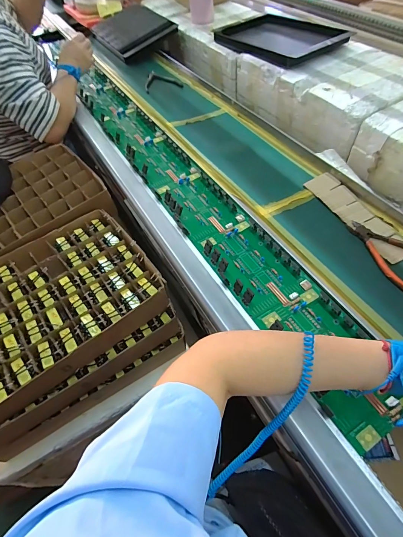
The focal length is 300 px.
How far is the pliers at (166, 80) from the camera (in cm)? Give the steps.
Edge pixels: (145, 89), (183, 83)
Physical span across the view ≈ 11.6 cm
Span in pixels = √((183 − 145)² + (89 − 83)²) = 38 px
Distance = focal length × physical span ÷ span in pixels = 300 × 11.6 ÷ 38 = 91.6 cm
